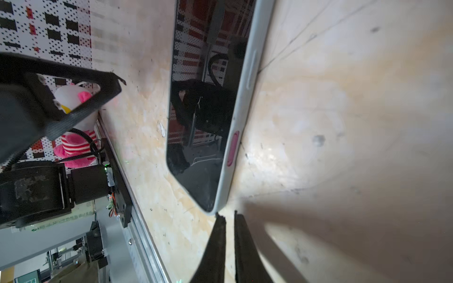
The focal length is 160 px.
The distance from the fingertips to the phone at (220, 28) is 10.6 cm.
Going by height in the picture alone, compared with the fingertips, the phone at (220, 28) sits higher.
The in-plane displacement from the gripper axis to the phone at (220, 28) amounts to 0.3 cm left and 9.8 cm up.
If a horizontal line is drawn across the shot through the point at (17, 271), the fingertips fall above it.
